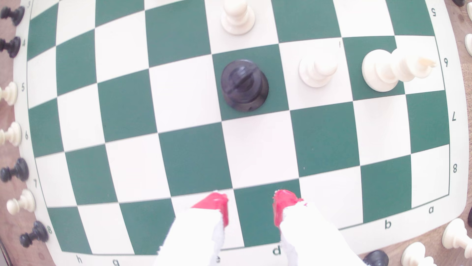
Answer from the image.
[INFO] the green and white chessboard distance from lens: 17 cm
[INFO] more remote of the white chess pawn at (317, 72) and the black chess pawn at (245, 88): The white chess pawn
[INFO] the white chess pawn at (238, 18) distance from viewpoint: 14 cm
